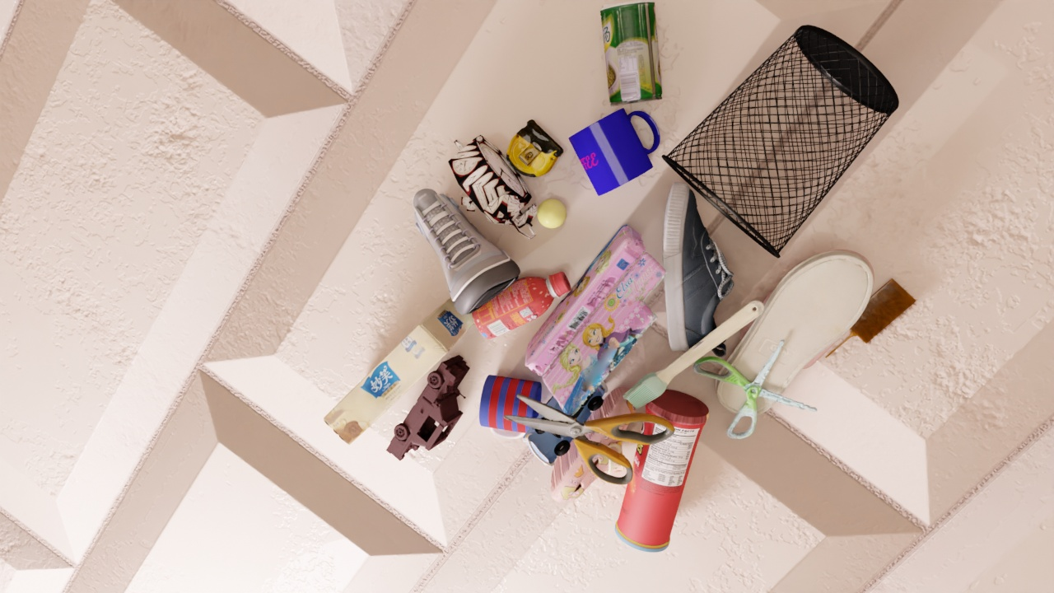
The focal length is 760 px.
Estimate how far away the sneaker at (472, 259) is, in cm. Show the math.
Opposite edges: (414, 196), (505, 288)
Actual size parallel to the image plane ≈ 16.2 cm
Size in the image = sqrt((505 - 414)^2 + (288 - 196)^2) = 129 px
Depth = focal length * actual size / size in the image = 760 * 16.2 / 129 = 95.4 cm
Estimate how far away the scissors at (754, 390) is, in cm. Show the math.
Opposite edges: (699, 373), (784, 340)
Actual size parallel to the image plane ≈ 12.2 cm
Size in the image = sqrt((784 - 699)^2 + (373 - 340)^2) = 91 px
Depth = focal length * actual size / size in the image = 760 * 12.2 / 91 = 101.9 cm
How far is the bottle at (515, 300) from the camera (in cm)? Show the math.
Opposite edges: (478, 331), (564, 273)
Actual size parallel to the image plane ≈ 14.4 cm
Size in the image = sqrt((564 - 478)^2 + (331 - 273)^2) = 104 px
Depth = focal length * actual size / size in the image = 760 * 14.4 / 104 = 105.2 cm
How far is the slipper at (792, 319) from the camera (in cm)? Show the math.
Opposite edges: (856, 253), (731, 412)
Actual size parallel to the image plane ≈ 26.5 cm
Size in the image = sqrt((856 - 731)^2 + (412 - 253)^2) = 202 px
Depth = focal length * actual size / size in the image = 760 * 26.5 / 202 = 99.7 cm
